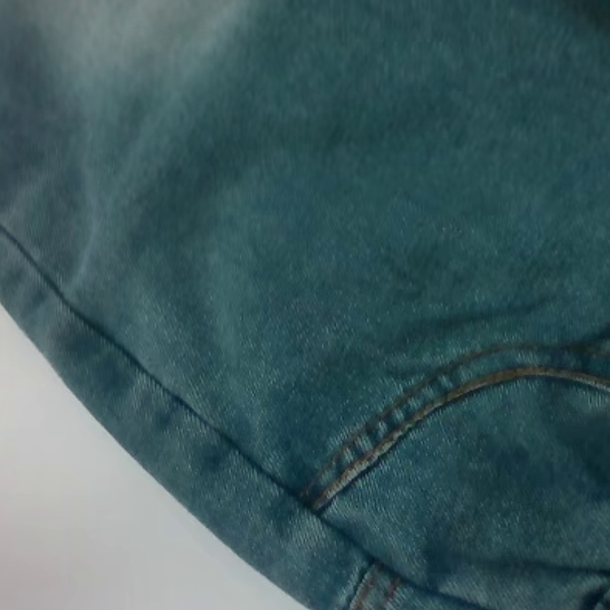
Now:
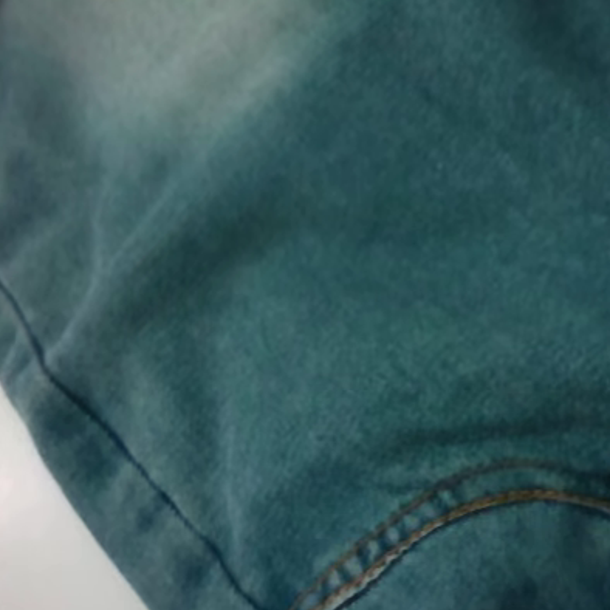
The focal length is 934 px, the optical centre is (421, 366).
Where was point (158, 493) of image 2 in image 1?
[172, 397]
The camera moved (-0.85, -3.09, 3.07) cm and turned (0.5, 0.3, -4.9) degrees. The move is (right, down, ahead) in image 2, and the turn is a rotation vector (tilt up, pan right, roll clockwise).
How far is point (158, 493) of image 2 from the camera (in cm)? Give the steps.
Same point in image 1: (172, 397)
Lens distortion: small
Without the rotation = (172, 397) rotated by (-0.5, -0.3, 4.9) degrees = (165, 384)
Disparity in y = 384 - 493 = -109 px
Pixels from centre = 384 - 366 = 18 px
Depth = (focal length * move down - pixels from centre * move ahead) / disparity = (934 * (-3.09) - 18 * 3.07) / (-109) = (-2886.06 - 55.26) / (-109) = -2941.32 / (-109) = 27.0 cm
